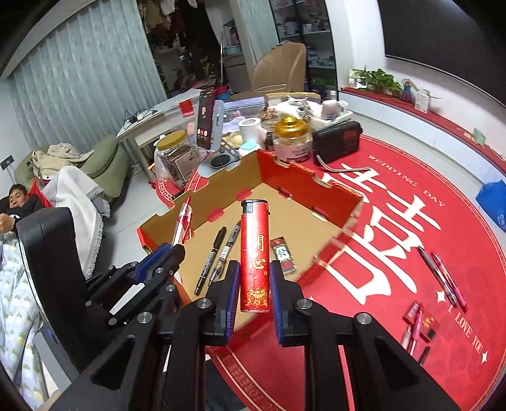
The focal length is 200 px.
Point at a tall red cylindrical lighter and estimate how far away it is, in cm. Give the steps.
Position in the image: (255, 252)
Edges: (240, 256), (269, 256)
Apparent size = 269 − 240 = 29 px
True size ≈ 1.9 cm
Distance from the camera = focal length × true size ÷ apparent size = 200 × 1.9 ÷ 29 = 13.1 cm
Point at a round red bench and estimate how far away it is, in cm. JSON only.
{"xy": [410, 228], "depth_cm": 28.8}
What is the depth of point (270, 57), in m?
1.213
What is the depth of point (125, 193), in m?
1.525
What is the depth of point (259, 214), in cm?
13.4
